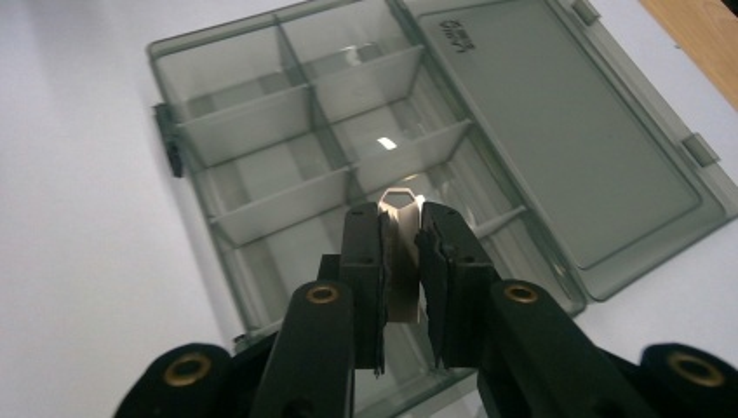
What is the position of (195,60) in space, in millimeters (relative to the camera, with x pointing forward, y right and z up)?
(196, -90, 77)

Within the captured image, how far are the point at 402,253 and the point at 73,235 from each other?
0.183 m

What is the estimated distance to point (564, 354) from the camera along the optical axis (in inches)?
2.14

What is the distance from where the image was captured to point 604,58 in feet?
0.842

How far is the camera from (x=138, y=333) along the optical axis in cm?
17.5

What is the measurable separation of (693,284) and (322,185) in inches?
8.21

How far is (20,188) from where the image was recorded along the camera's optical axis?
7.60 inches

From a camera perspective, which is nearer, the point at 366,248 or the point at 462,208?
the point at 366,248

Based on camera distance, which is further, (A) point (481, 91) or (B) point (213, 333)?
(A) point (481, 91)

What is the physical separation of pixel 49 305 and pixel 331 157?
6.01 inches

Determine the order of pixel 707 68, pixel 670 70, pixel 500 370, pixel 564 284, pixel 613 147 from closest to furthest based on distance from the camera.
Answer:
1. pixel 500 370
2. pixel 564 284
3. pixel 613 147
4. pixel 670 70
5. pixel 707 68

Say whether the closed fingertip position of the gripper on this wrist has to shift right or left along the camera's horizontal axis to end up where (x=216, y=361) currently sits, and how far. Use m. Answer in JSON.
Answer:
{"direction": "left", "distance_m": 0.032}

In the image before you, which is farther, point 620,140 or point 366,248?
point 620,140

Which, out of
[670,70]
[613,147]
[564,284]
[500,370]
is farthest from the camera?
[670,70]

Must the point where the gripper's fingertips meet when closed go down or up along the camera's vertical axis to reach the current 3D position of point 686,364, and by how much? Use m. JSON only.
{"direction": "down", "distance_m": 0.016}

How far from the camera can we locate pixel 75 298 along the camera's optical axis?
0.583ft

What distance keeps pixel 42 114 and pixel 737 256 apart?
39.8cm

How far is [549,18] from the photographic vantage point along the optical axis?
26.5 cm

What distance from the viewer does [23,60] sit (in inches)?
8.60

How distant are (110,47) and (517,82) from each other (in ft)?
0.831

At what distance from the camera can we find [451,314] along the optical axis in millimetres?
74

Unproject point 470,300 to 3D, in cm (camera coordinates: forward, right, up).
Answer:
(7.4, 2.0, -1.8)

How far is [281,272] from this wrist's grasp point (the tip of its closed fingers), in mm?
96

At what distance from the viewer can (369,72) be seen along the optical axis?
0.633ft

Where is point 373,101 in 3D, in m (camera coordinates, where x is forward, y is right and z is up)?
(0.219, 0.003, 0.062)

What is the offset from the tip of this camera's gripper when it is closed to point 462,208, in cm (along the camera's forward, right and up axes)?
(9.7, 4.3, 0.7)

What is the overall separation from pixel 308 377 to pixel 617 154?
0.813 feet
